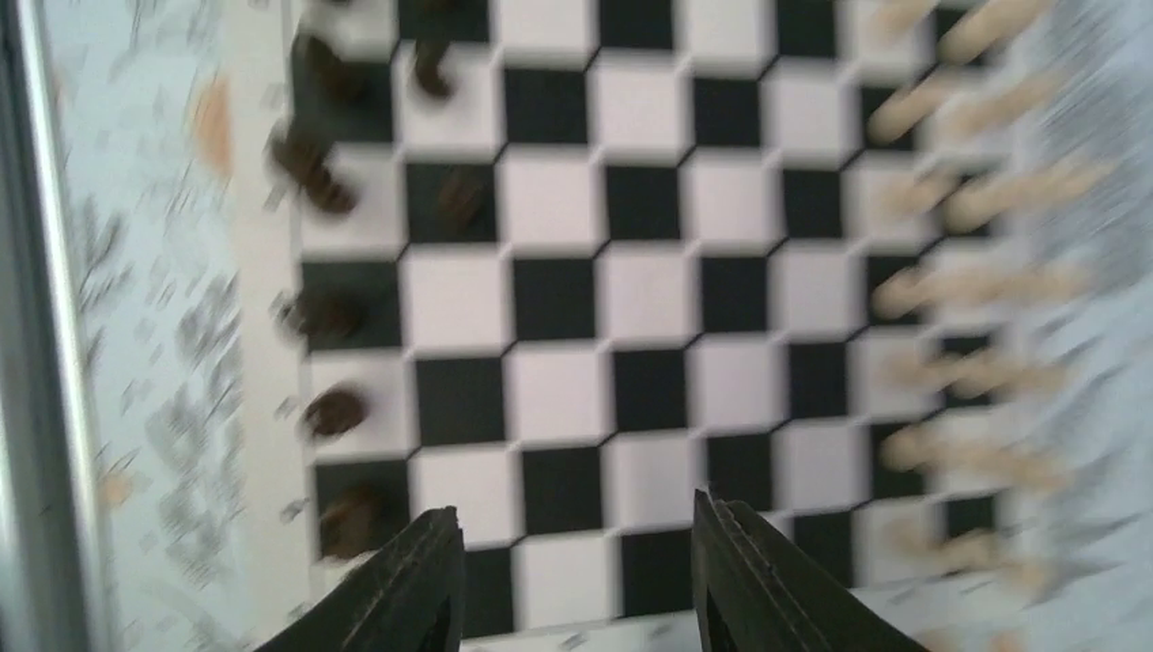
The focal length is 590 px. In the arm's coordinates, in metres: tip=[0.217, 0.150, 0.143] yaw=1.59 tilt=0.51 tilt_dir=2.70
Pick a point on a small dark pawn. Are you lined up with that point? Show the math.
Small dark pawn: at (337, 410)
Where the gripper would land: (512, 424)
Gap right in the image ≈ -0.059 m
Gap up in the image ≈ 0.010 m
Image right, in the arm's axes = (cos(yaw), sin(yaw)) = (cos(1.59), sin(1.59)) = (-0.019, 1.000)
Image up, in the arm's axes = (-sin(yaw), cos(yaw)) = (-1.000, -0.019)
Move = gap right × image right + gap up × image up = -0.059 × (-0.019, 1.000) + 0.010 × (-1.000, -0.019) = (-0.009, -0.059) m
Goal = tip + move = (0.217, 0.150) + (-0.009, -0.059) = (0.208, 0.091) m
Distance to move = √((-0.009)² + (-0.059)²) = 0.060 m
Lined up (within 0.02 m)? 0.060 ≥ 0.02, so no
